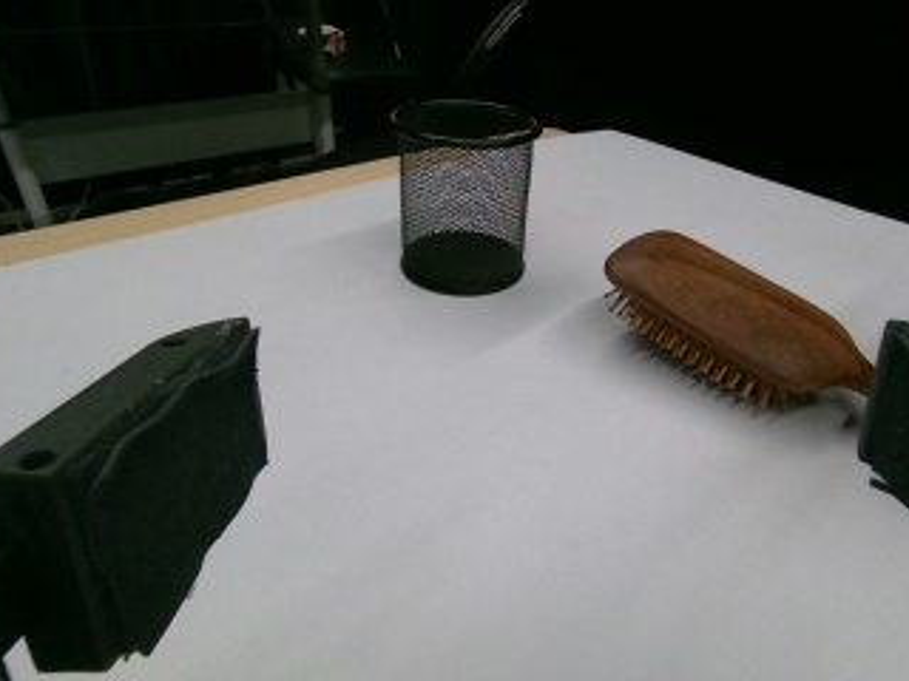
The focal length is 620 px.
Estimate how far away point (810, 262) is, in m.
0.47
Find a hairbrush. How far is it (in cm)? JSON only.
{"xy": [714, 310], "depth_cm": 31.8}
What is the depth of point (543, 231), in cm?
47.9
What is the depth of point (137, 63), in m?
1.72
